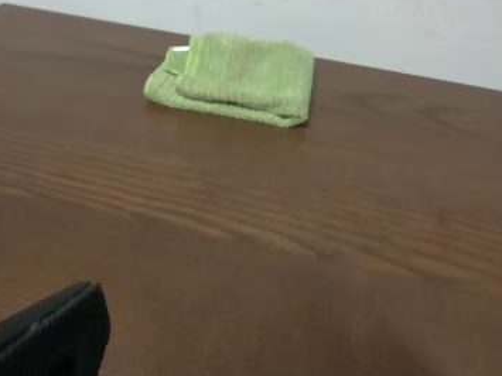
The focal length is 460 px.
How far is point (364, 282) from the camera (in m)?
0.31
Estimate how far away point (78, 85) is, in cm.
48.6
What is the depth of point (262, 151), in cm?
42.6
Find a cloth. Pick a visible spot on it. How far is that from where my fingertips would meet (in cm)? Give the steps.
Where the fingertips would meet: pixel (310, 309), depth ≈ 9.5 cm
Cloth: pixel (241, 77), depth ≈ 48.2 cm
Forward = object depth − fingertip depth = 48.2 − 9.5 = 38.7 cm
Right of the fingertips ≈ -7.7 cm
Down from the fingertips ≈ -10.7 cm
Total distance = √(forward² + right² + down²) = √(38.7² + (-7.7)² + (-10.7)²) = 40.9 cm
